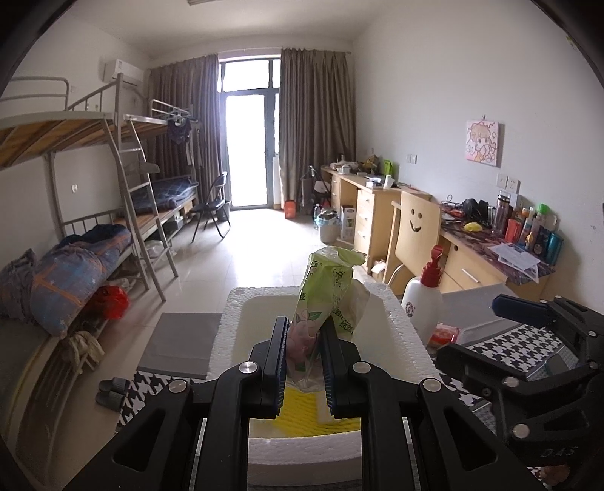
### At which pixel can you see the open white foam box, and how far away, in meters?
(400,321), 0.2 metres

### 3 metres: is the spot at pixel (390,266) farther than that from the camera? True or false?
false

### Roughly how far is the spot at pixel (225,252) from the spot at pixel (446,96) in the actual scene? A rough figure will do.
2.6 metres

